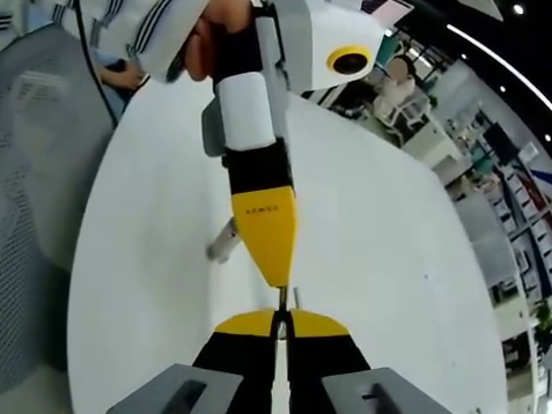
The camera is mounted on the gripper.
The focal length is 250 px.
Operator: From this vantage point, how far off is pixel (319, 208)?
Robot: ~0.375 m
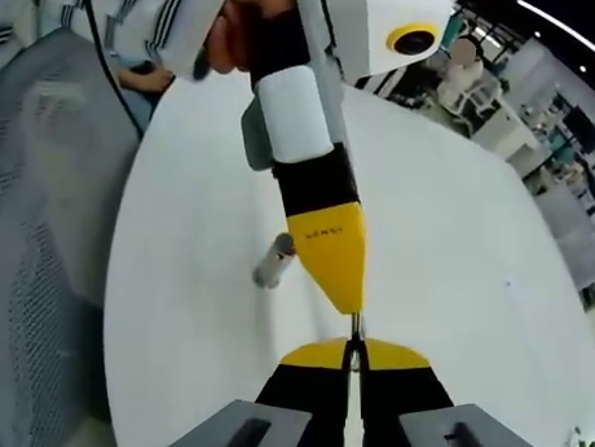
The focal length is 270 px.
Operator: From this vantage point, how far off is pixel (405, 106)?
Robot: ~2.238 m
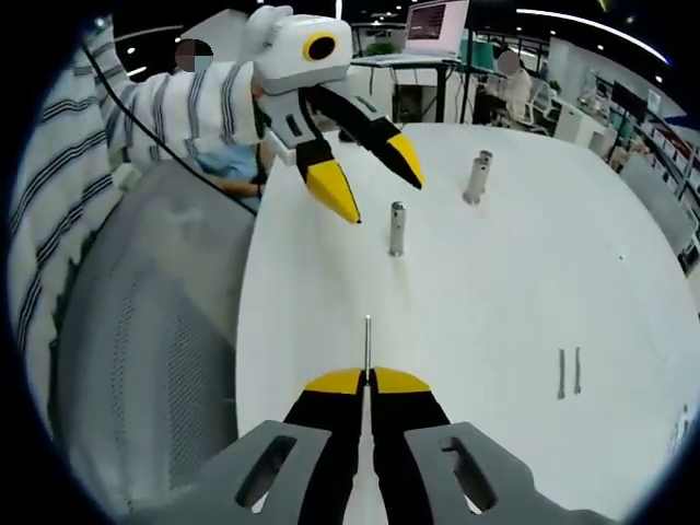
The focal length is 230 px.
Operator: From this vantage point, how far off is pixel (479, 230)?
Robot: ~0.258 m
